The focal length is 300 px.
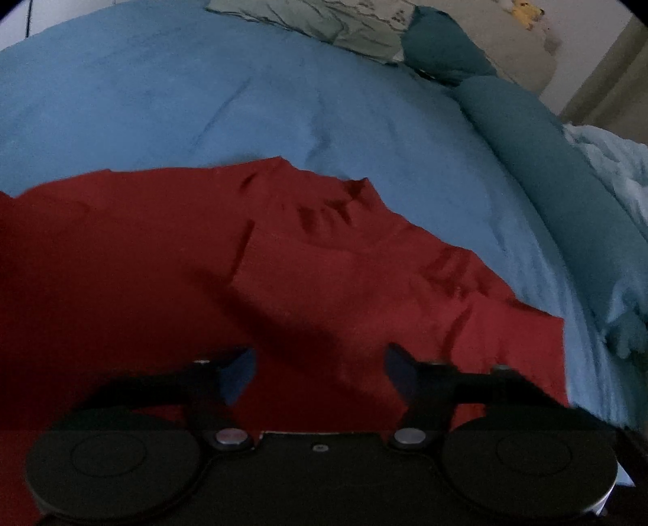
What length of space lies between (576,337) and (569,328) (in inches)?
0.99

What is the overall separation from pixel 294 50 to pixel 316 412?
2.187 feet

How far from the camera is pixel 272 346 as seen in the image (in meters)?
0.17

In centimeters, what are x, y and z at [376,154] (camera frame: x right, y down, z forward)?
(6.9, -15.7, 34.8)

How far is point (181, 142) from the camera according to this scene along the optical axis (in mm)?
232

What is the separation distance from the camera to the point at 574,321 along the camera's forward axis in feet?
1.16

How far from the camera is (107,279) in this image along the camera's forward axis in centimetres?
14.5

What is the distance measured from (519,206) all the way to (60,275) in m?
0.67

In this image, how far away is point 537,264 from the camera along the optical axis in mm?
388

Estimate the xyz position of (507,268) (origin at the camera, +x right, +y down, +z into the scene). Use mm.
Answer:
(240, -17, 335)

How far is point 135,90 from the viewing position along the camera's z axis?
25.0 cm

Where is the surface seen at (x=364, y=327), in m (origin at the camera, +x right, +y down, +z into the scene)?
(0.027, 0.029, 0.187)

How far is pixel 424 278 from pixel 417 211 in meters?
0.11

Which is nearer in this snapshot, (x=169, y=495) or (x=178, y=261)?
(x=169, y=495)

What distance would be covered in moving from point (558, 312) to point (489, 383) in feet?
1.31

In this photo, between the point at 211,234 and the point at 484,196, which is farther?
the point at 484,196

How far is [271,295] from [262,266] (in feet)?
0.07

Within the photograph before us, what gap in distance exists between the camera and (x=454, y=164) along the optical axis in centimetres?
44.4

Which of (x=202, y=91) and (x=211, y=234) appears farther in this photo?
(x=202, y=91)

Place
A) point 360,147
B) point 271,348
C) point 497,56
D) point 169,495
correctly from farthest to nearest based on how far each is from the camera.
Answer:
point 497,56, point 360,147, point 271,348, point 169,495

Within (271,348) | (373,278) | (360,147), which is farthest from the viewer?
(360,147)

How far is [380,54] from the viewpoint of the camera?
2.347 ft

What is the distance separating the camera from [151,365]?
0.439ft
